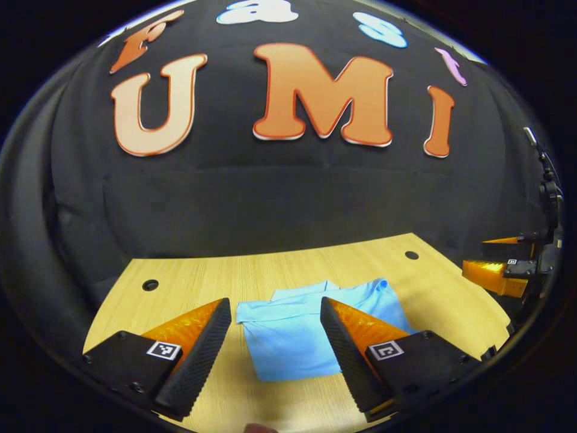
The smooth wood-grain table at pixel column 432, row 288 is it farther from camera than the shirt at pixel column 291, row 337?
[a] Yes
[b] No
a
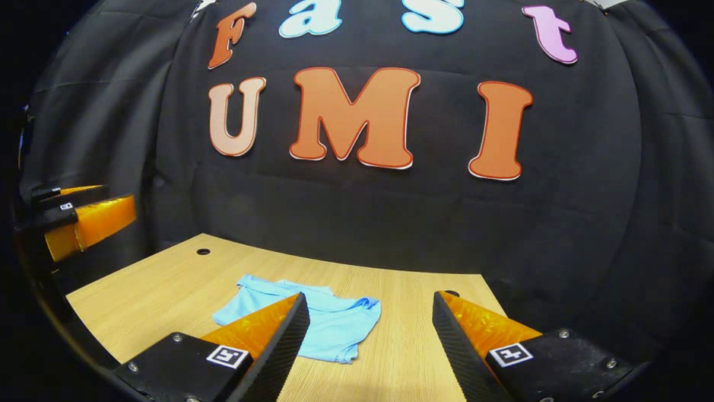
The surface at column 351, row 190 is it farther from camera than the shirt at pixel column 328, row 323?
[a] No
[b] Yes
b
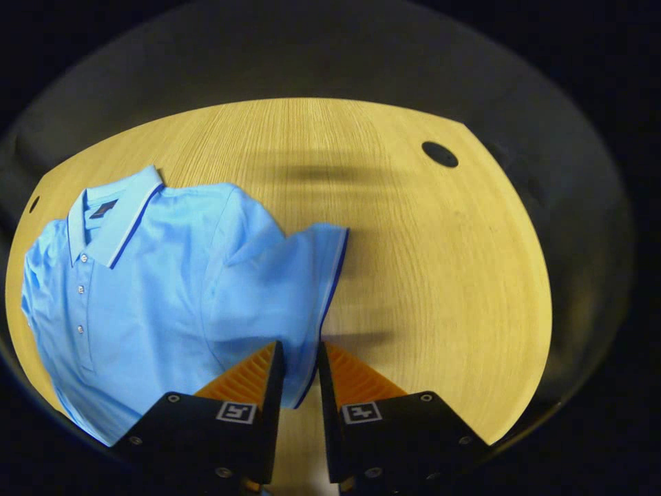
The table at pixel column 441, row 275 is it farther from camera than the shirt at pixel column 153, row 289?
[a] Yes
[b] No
a
